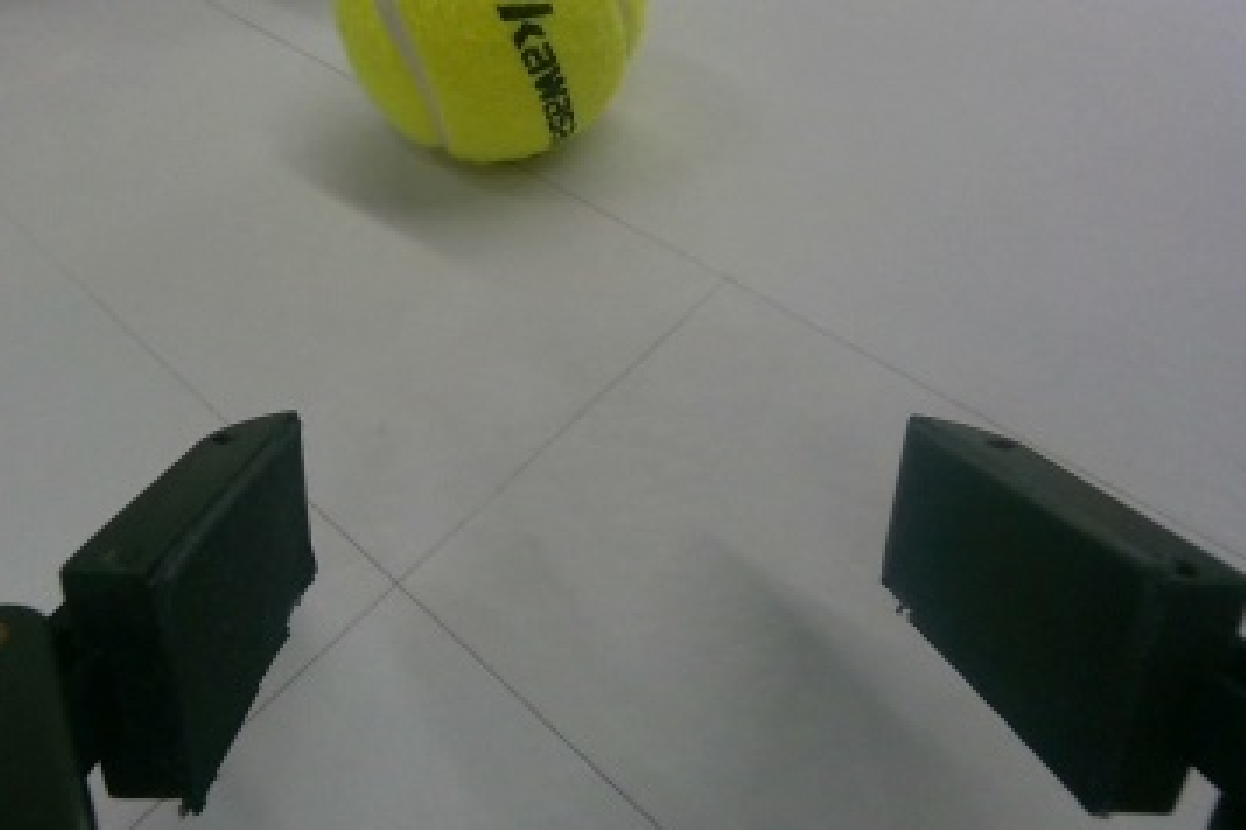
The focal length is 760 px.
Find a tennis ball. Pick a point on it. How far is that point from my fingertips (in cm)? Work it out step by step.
Where the fingertips would meet: at (587, 464), depth ≈ 11.2 cm
Tennis ball: at (488, 75), depth ≈ 14.7 cm
Ahead = object depth - fingertip depth = 14.7 - 11.2 = 3.5 cm
Right of the fingertips ≈ -1.6 cm
Down from the fingertips ≈ -7.3 cm
Straight-line distance = √(ahead² + right² + down²) = √(3.5² + (-1.6)² + (-7.3)²) = 8.3 cm
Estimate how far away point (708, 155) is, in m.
0.186
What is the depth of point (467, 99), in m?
0.152
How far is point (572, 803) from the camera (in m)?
0.103
